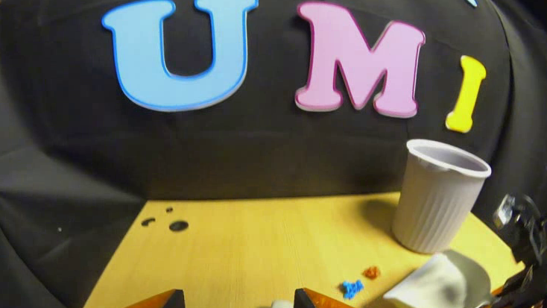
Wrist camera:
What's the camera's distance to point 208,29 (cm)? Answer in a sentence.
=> In camera coordinates, point 208,29 has a depth of 41.1 centimeters.
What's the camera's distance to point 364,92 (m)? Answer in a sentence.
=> The estimated depth of point 364,92 from the camera is 0.546 meters.
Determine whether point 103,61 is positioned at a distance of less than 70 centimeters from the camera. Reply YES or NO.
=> YES
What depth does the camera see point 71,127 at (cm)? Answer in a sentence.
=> Point 71,127 is at a depth of 42.6 centimeters.
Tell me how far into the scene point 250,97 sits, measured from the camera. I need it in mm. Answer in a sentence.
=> From the viewpoint of this photo, point 250,97 is 508 millimeters away.
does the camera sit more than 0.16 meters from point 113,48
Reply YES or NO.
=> YES
